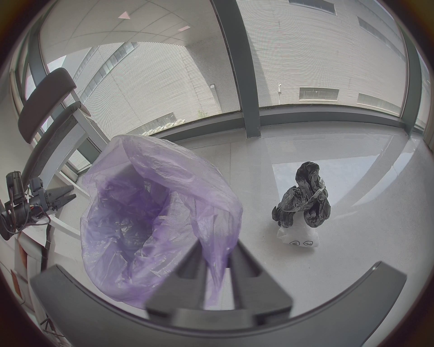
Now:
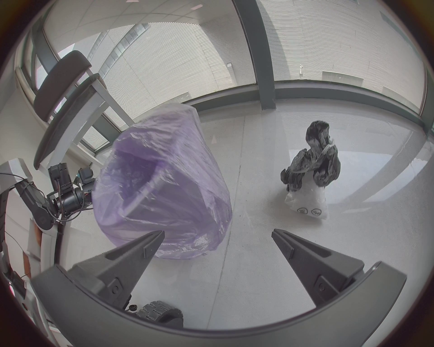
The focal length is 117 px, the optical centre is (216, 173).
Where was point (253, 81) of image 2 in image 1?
[238, 108]
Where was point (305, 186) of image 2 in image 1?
[297, 222]
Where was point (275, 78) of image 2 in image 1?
[260, 105]
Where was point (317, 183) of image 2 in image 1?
[309, 224]
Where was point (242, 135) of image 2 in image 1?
[230, 166]
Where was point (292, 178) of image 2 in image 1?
[284, 217]
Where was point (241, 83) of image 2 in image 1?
[225, 109]
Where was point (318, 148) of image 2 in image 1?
[308, 190]
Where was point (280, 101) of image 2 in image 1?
[265, 127]
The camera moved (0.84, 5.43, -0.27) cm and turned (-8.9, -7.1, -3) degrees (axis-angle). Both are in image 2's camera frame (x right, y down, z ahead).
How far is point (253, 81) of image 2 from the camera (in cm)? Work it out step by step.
Same point in image 1: (238, 108)
Lens distortion: too large to triangulate
Estimated depth ≈ 49.4 cm
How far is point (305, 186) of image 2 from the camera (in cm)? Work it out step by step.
Same point in image 1: (297, 222)
Lens distortion: too large to triangulate
Estimated depth ≈ 19.4 cm
